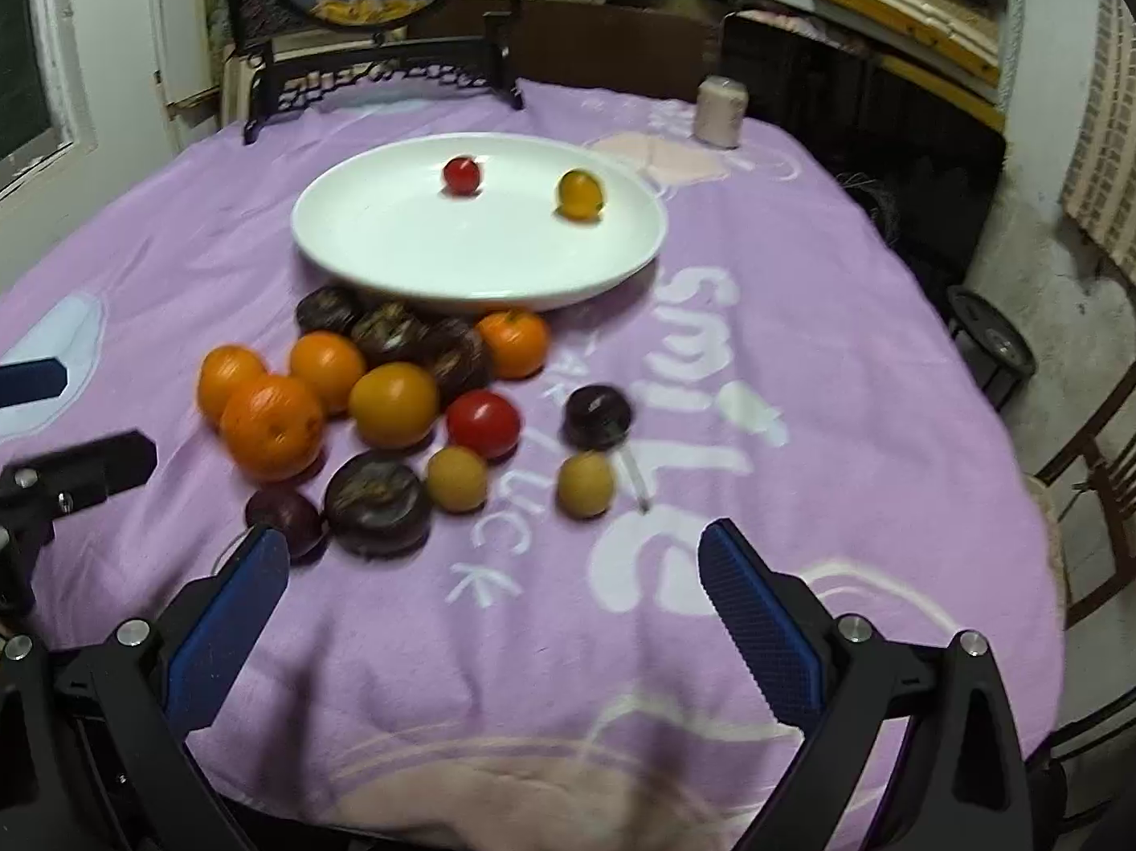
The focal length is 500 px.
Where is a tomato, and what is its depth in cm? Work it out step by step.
Position in the image: (484, 421)
Endpoints: (449, 407), (518, 438)
Apparent span = √((518 - 449)² + (438 - 407)²) = 76 px
Actual span ≈ 3.2 cm
Distance = focal length × actual span / apparent span = 500 × 3.2 / 76 = 21.1 cm
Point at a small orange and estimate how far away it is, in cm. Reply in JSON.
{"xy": [273, 417], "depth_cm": 18.3}
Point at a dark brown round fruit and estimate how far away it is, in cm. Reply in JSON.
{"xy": [376, 500], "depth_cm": 17.2}
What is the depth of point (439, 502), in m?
0.187
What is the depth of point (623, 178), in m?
0.361
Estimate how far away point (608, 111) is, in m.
0.614
